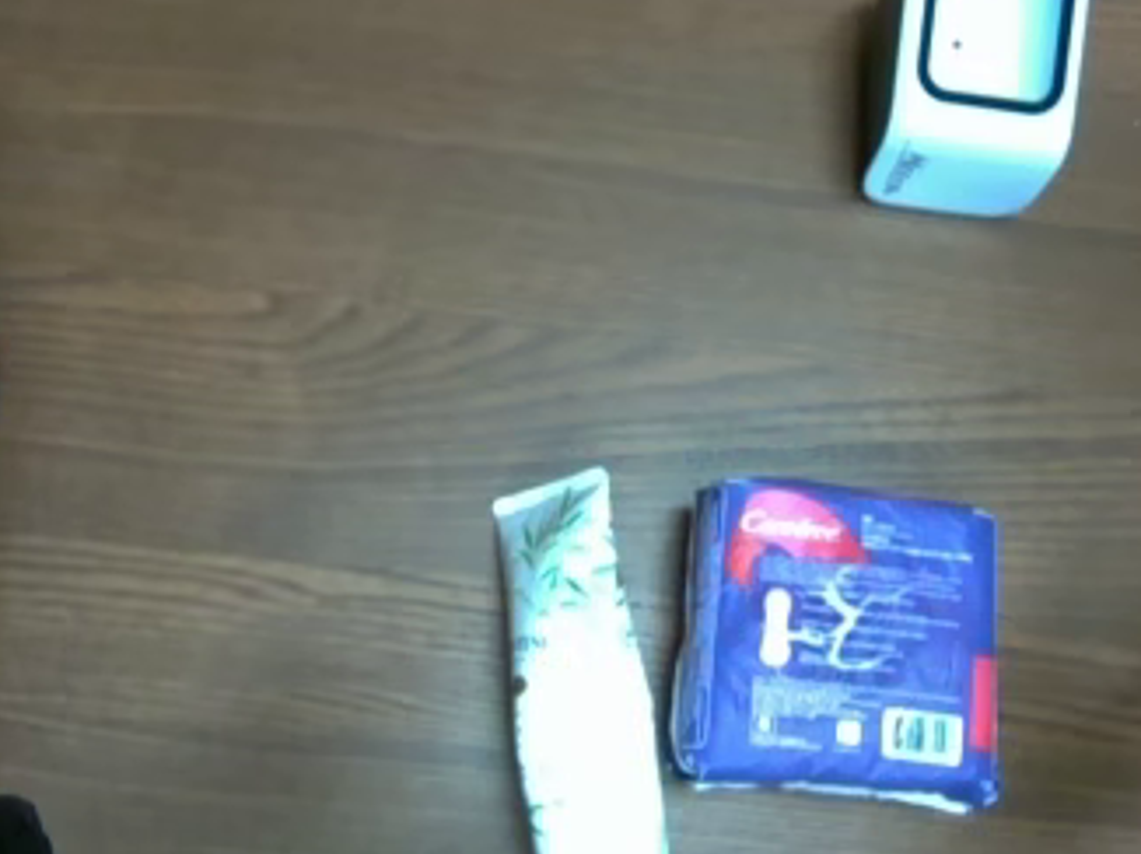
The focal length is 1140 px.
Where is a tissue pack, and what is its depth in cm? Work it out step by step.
Pixel: (841, 645)
Endpoints: (687, 627), (994, 657)
Size in the image = sqrt((994 - 687)^2 + (657 - 627)^2) = 308 px
Physical size ≈ 12.7 cm
Depth = focal length * physical size / size in the image = 1140 * 12.7 / 308 = 47.0 cm
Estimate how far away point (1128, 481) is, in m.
0.564
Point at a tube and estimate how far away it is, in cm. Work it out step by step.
Pixel: (582, 708)
Endpoints: (520, 754), (653, 740)
Size in the image = sqrt((653 - 520)^2 + (754 - 740)^2) = 134 px
Physical size ≈ 5.3 cm
Depth = focal length * physical size / size in the image = 1140 * 5.3 / 134 = 45.1 cm
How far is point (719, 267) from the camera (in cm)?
55.6
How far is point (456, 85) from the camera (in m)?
0.558
